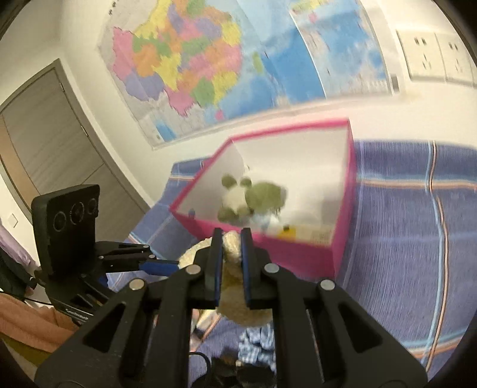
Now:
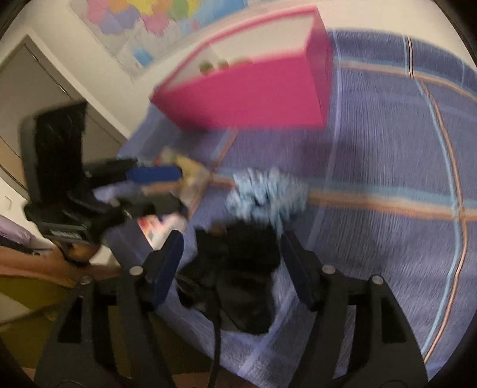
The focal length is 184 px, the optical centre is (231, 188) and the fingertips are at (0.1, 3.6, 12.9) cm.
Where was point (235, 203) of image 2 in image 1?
[245, 349]
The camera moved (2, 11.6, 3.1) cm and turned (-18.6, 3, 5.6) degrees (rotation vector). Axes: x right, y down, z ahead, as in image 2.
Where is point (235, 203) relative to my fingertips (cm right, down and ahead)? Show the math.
Same point in image 1: (245, 349)
Lens distortion: too large to triangulate
Depth by eye ≈ 19.1 cm
Right of the camera = (x − centre x) × depth / focal length = (235 − 231) × 19.1 / 184 = 0.4 cm
Down from the camera = (y − centre y) × depth / focal length = (203 − 188) × 19.1 / 184 = 1.6 cm
Offset = (right, down, depth) − fingertips = (0.4, 1.6, 19.1) − (0.1, 3.6, 12.9) = (0.3, -2.0, 6.2) cm
Is that point where the fingertips would close? no
